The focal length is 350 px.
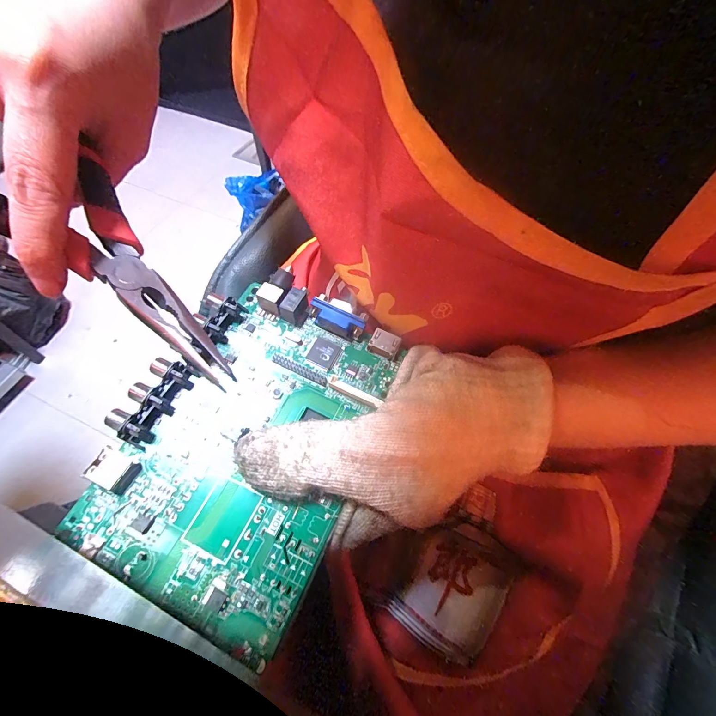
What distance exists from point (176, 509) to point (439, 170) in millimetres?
159

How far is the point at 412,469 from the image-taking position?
0.446 feet

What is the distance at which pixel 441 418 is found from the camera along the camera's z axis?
0.135m

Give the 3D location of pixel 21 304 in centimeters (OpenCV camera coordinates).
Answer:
(-87.1, -13.9, 90.0)

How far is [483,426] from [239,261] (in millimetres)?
338

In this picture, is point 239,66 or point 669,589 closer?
point 239,66

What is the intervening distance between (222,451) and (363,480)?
0.215 feet

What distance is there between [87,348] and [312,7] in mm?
1141

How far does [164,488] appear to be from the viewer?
0.479ft

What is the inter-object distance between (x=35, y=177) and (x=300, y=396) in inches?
4.98

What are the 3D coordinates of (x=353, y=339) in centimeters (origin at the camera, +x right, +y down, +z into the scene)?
(-0.3, -1.0, 18.6)

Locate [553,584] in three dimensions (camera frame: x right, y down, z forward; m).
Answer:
(0.119, 0.137, 0.211)

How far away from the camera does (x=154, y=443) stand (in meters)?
0.155

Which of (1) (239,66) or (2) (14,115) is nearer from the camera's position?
(2) (14,115)

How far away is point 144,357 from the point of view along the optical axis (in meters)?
0.996

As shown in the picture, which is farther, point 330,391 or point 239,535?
point 330,391

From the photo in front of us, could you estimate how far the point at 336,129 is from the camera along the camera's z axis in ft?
0.464

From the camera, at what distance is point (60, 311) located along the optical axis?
3.211 feet

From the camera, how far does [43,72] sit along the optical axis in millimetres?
114

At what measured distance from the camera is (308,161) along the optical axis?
0.509ft

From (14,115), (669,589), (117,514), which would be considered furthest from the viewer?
(669,589)

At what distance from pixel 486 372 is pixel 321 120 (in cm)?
12.5

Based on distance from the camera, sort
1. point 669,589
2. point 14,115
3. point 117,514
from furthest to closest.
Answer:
1. point 669,589
2. point 117,514
3. point 14,115
